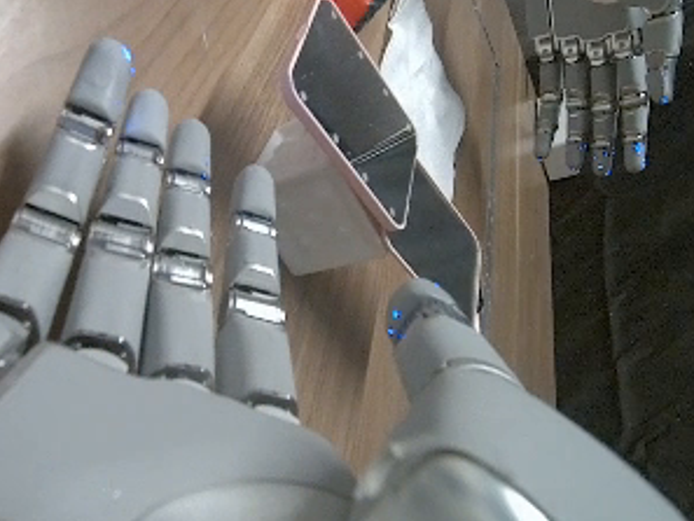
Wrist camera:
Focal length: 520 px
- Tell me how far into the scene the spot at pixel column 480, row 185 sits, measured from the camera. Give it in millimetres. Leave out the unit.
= 614
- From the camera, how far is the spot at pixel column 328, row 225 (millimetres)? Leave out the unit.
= 231
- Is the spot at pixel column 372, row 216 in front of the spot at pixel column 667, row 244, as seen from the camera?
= yes
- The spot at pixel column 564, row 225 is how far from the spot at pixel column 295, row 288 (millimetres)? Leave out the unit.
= 731
